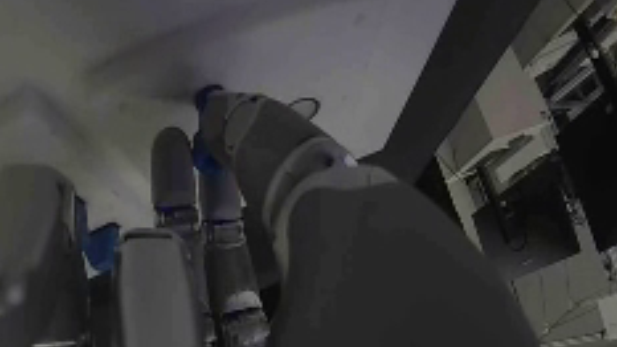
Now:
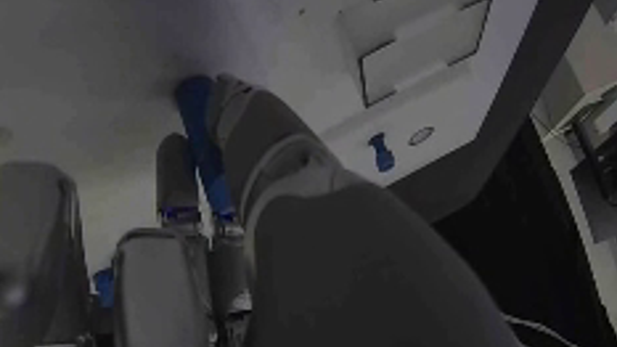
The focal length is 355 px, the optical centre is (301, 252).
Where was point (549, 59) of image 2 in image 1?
[493, 42]
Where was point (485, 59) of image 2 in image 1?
out of view
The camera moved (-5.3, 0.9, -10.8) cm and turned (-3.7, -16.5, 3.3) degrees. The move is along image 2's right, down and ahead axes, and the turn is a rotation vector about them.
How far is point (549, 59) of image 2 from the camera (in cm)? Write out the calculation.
Same point in image 1: (493, 42)
Lens distortion: too large to triangulate
Depth ≈ 25.3 cm
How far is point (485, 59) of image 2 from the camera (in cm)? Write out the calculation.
Same point in image 1: out of view, so can't triangulate
Depth ≈ 21.2 cm
